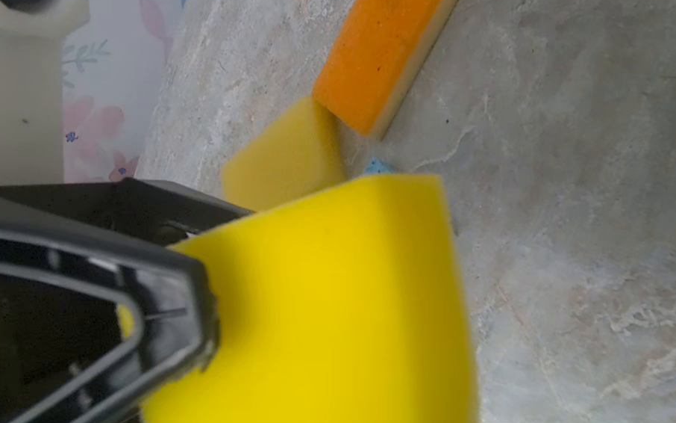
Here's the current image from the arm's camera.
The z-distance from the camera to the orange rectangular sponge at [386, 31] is 0.347 m.
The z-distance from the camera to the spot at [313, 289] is 0.081 m.
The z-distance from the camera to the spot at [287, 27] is 0.455 m.
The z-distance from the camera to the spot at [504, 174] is 0.287 m.
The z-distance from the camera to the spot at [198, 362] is 0.088 m.
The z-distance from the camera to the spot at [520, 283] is 0.267 m.
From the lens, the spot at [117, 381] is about 0.095 m away.
